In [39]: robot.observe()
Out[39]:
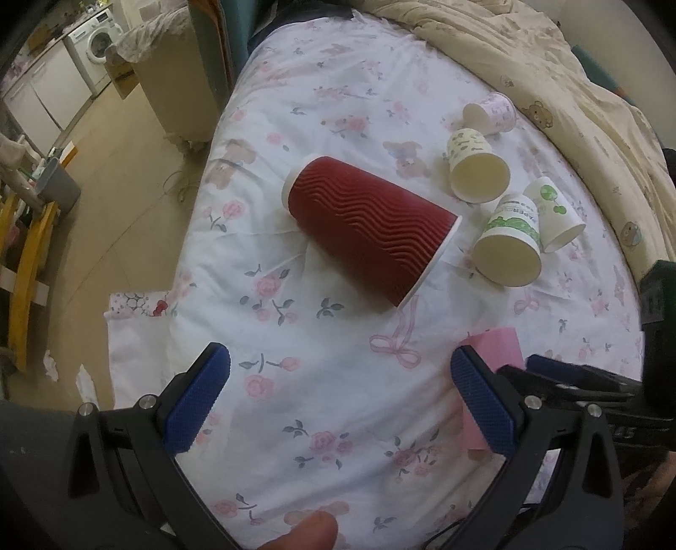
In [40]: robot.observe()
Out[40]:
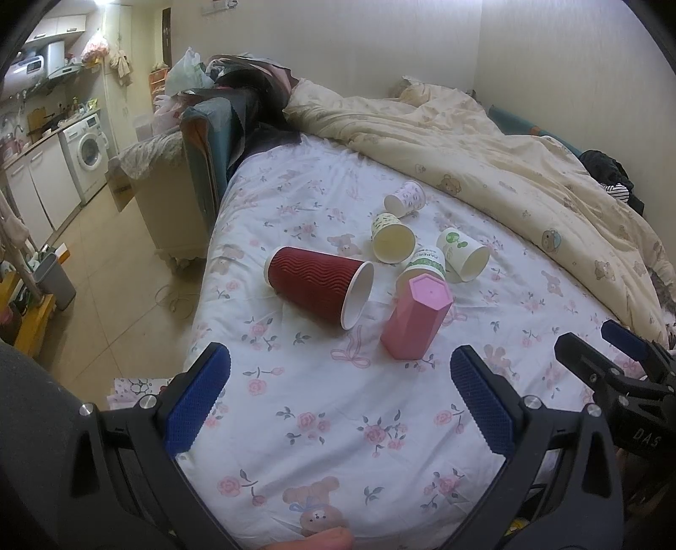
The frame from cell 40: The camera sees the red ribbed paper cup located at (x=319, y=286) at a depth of 11.5 inches.
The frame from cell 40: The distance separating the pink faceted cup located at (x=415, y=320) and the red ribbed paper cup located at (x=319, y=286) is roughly 4.4 inches.
